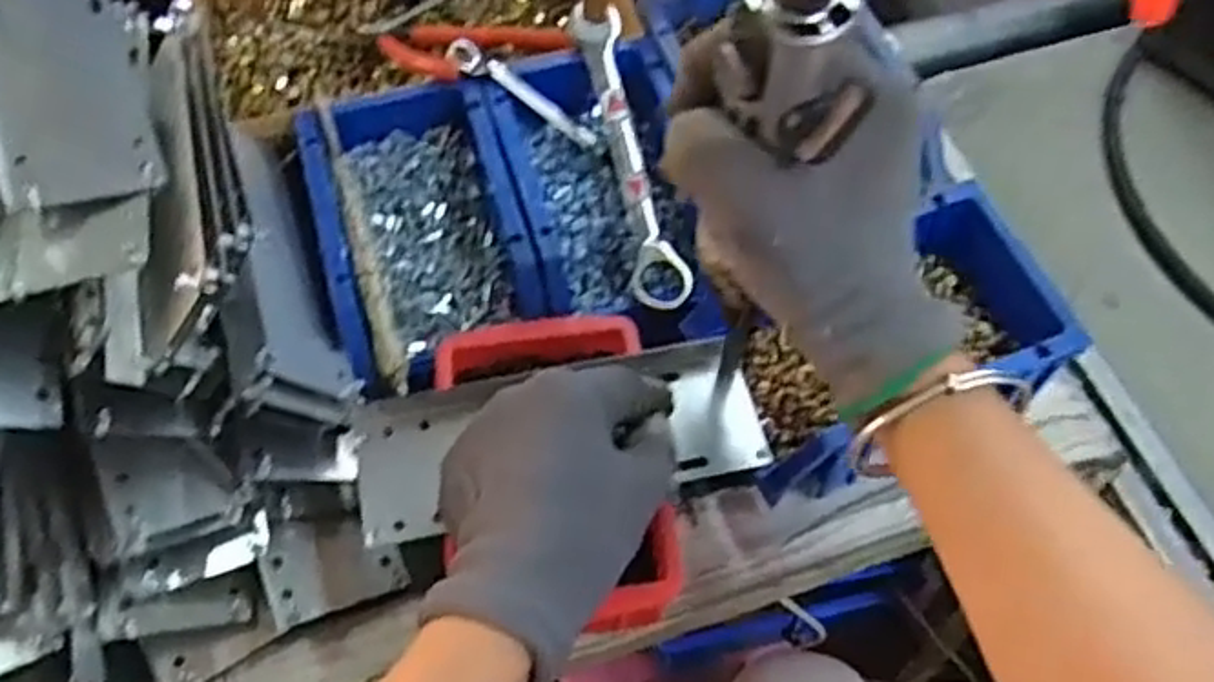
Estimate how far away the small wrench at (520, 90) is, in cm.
57.1
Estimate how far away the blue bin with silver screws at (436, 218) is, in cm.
54.4
